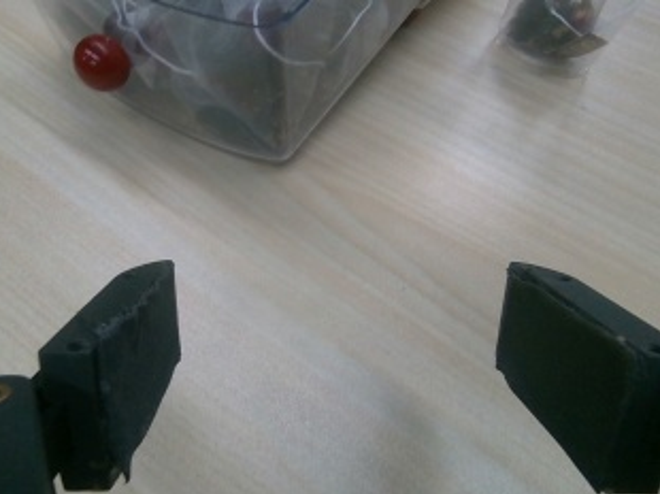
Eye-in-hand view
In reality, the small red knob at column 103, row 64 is 1.7 centimetres wide.
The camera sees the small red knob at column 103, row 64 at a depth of 14.5 centimetres.
